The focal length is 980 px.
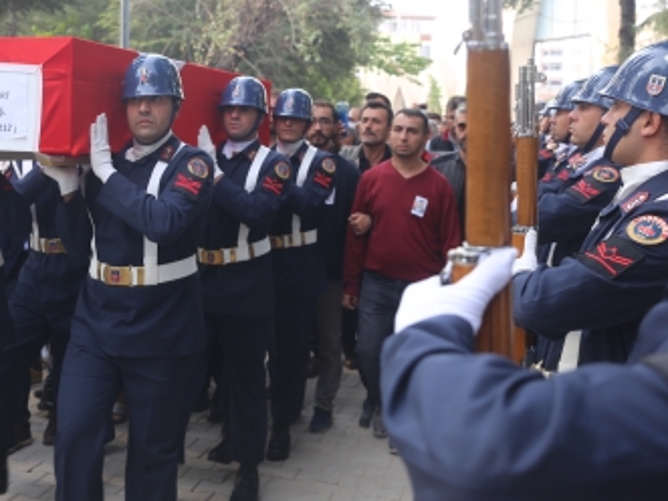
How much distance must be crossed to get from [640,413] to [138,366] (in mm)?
3553

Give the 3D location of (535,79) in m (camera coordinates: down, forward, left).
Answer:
(-0.65, 3.80, -0.77)

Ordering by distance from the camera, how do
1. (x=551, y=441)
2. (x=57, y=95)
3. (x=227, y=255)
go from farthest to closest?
(x=227, y=255) → (x=57, y=95) → (x=551, y=441)

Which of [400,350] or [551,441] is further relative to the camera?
[400,350]

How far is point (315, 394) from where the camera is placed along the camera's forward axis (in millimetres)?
7674

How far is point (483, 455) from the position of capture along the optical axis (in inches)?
48.5

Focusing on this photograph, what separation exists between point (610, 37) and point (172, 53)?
1252 centimetres

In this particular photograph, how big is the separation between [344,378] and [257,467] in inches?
125

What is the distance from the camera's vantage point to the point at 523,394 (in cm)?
125

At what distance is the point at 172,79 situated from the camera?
4.73 m

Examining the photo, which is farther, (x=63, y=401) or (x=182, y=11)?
(x=182, y=11)

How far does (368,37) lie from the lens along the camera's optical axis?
25.1m

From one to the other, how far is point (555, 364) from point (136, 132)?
2.24 meters

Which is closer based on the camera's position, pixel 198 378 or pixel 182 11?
pixel 198 378

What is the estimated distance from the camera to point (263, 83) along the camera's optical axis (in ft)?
22.7

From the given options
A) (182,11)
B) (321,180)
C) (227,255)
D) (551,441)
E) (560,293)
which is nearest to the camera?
(551,441)

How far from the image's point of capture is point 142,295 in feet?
14.9

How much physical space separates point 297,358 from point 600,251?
13.8 ft

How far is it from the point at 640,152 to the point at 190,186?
208 cm

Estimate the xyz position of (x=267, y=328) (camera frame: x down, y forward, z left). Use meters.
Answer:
(0.48, 6.03, 0.41)

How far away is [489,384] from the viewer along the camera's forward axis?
129 centimetres

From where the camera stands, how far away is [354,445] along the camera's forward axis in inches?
271

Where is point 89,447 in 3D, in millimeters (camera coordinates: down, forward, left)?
(878, 4332, 1090)
